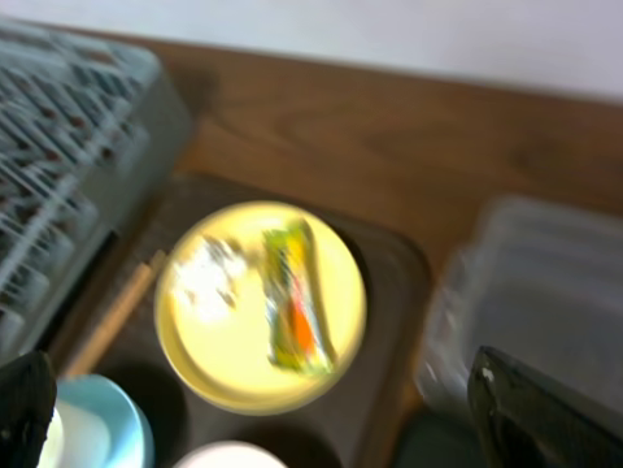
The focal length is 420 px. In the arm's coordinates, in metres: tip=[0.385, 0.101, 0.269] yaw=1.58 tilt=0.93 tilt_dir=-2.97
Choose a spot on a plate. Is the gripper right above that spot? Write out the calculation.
Plate: at (214, 350)
Where the gripper would land: (328, 435)
Gap right in the image ≈ -0.096 m
Gap up in the image ≈ 0.069 m
Image right, in the arm's axes = (cos(yaw), sin(yaw)) = (cos(1.58), sin(1.58)) = (-0.009, 1.000)
Image up, in the arm's axes = (-sin(yaw), cos(yaw)) = (-1.000, -0.009)
Move = gap right × image right + gap up × image up = -0.096 × (-0.009, 1.000) + 0.069 × (-1.000, -0.009) = (-0.068, -0.097) m
Target = tip + move = (0.385, 0.101) + (-0.068, -0.097) = (0.317, 0.004) m
Length of the move = √((-0.068)² + (-0.097)²) = 0.118 m
Lined up (within 0.02 m)? 0.118 ≥ 0.02, so no
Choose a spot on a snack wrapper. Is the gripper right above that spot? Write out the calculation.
Snack wrapper: at (299, 352)
Where the gripper would land: (328, 435)
Gap right in the image ≈ -0.020 m
Gap up in the image ≈ 0.062 m
Image right, in the arm's axes = (cos(yaw), sin(yaw)) = (cos(1.58), sin(1.58)) = (-0.009, 1.000)
Image up, in the arm's axes = (-sin(yaw), cos(yaw)) = (-1.000, -0.009)
Move = gap right × image right + gap up × image up = -0.020 × (-0.009, 1.000) + 0.062 × (-1.000, -0.009) = (-0.062, -0.021) m
Target = tip + move = (0.385, 0.101) + (-0.062, -0.021) = (0.323, 0.080) m
Length of the move = √((-0.062)² + (-0.021)²) = 0.065 m
Lined up (within 0.02 m)? 0.065 ≥ 0.02, so no
